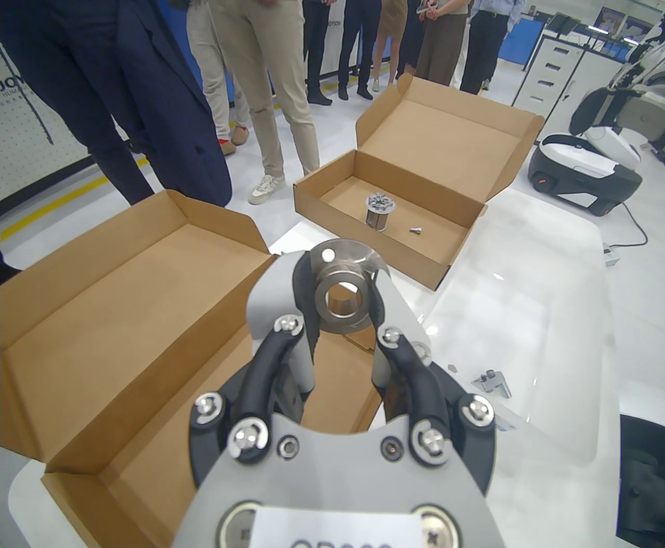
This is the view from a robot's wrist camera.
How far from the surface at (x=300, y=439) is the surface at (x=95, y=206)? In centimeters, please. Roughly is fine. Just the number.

203

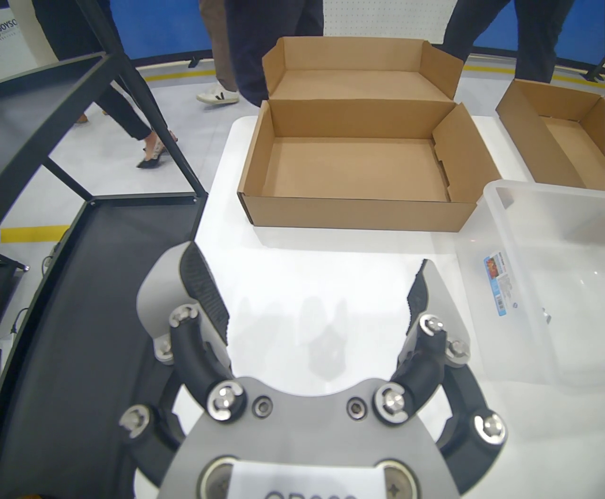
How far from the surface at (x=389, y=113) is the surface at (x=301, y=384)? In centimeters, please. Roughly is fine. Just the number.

42

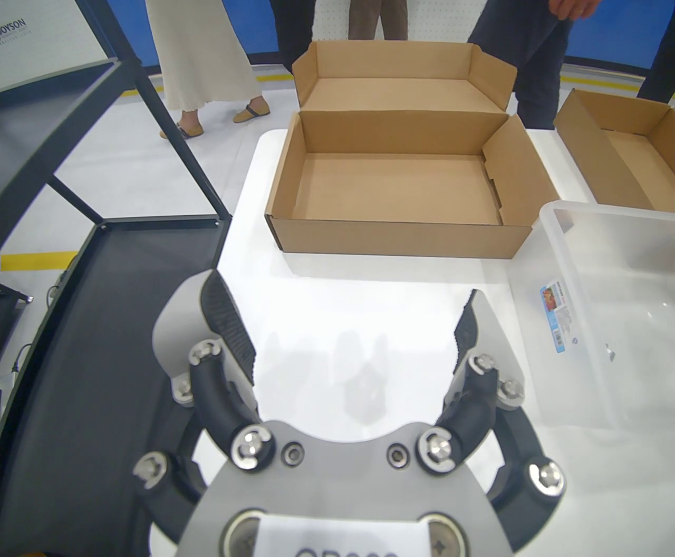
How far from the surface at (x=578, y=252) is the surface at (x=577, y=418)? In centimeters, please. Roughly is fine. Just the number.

19

